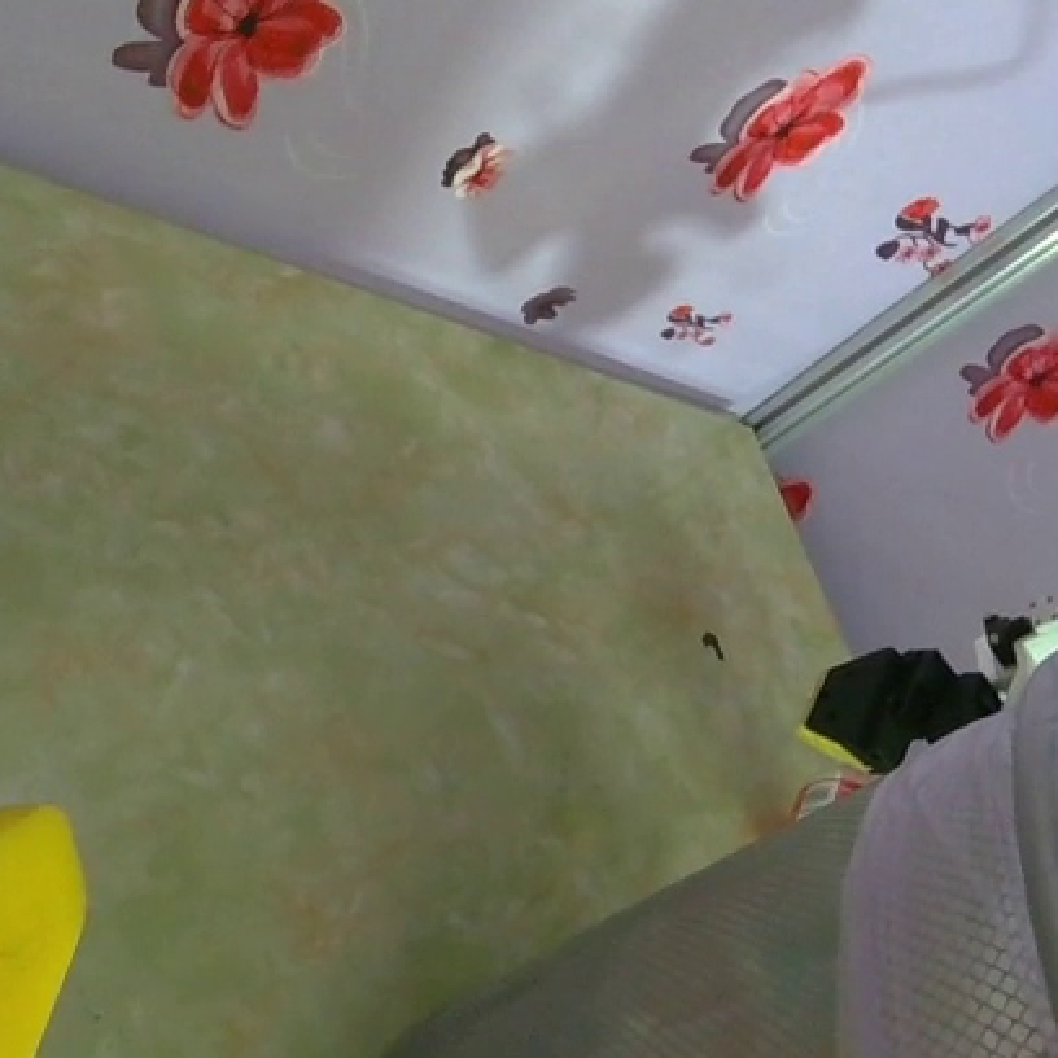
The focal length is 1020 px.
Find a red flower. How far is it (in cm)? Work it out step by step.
Pixel: (255, 24)
Edge pixels: (184, 3), (339, 37)
Size in the image = √((339 − 184)² + (37 − 3)²) = 159 px
Real size ≈ 7.1 cm
Distance = focal length × real size / size in the image = 1020 × 7.1 / 159 = 45.5 cm
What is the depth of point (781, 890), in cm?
27.9
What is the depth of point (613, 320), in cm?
76.6
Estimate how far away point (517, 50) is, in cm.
53.6
